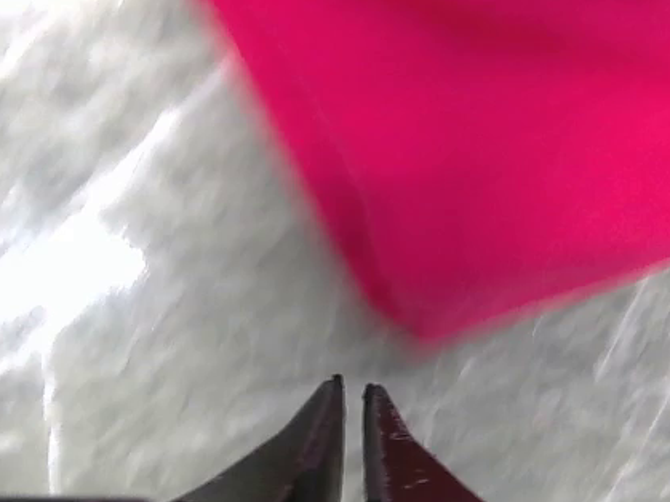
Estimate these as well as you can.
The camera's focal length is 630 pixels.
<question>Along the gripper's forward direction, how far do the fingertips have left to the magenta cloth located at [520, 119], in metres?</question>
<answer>~0.031 m</answer>
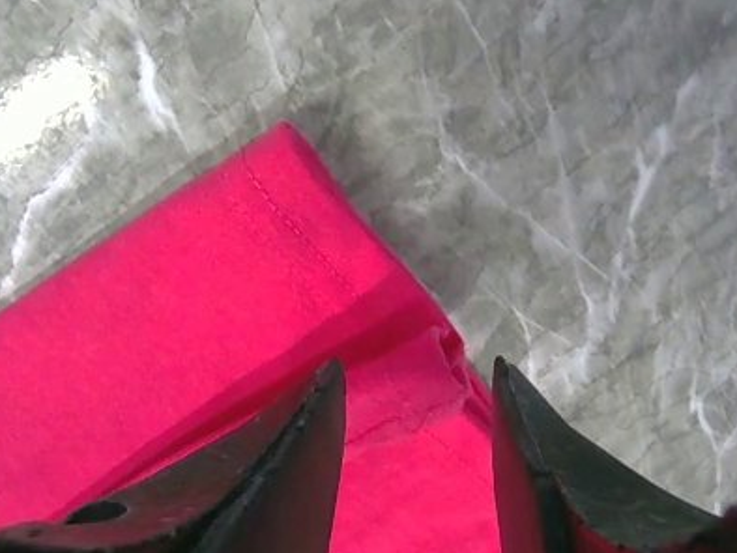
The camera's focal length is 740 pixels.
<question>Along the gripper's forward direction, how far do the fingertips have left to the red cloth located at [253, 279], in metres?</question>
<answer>~0.044 m</answer>
